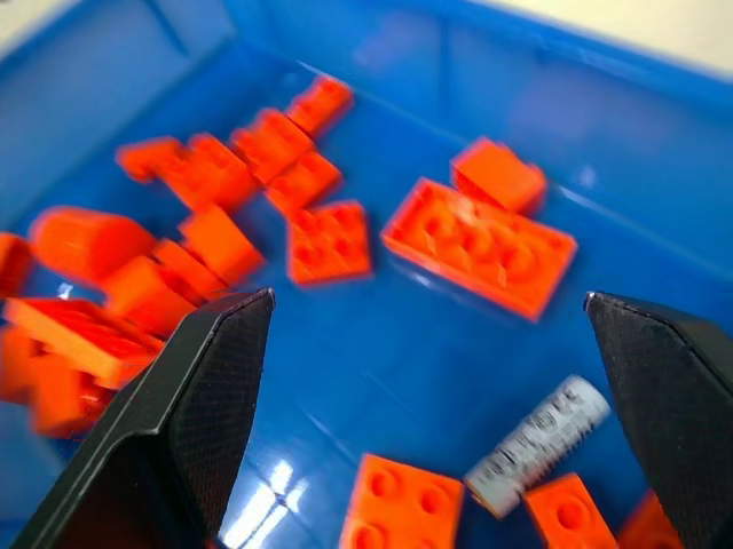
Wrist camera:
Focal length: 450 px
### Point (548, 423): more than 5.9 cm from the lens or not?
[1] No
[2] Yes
2

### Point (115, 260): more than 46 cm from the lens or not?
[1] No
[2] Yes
1

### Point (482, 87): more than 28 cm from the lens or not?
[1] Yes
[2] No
2

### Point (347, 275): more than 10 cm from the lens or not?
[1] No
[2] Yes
2

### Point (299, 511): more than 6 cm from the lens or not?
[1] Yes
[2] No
1

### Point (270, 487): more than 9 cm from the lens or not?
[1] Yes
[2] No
1

